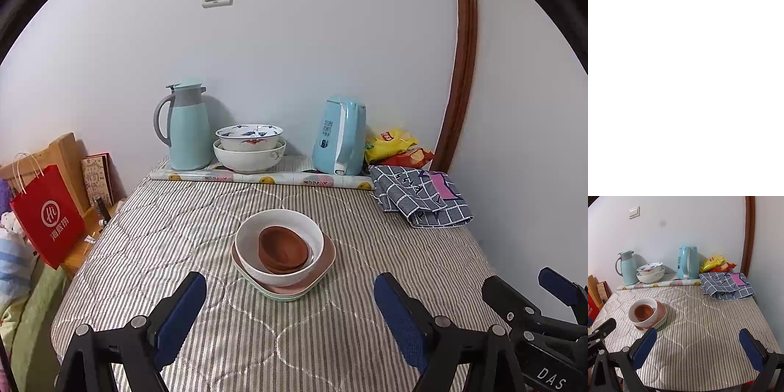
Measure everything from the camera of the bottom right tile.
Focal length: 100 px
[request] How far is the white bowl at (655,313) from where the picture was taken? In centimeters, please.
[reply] About 31.6 cm
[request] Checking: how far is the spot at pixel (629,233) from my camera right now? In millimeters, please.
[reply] About 553 mm
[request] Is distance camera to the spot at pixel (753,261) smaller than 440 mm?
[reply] No
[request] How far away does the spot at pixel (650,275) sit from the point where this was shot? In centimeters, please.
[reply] About 54.0 cm
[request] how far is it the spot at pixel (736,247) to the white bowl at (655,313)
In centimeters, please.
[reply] About 68.3 cm
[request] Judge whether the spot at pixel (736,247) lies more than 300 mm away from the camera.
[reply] Yes
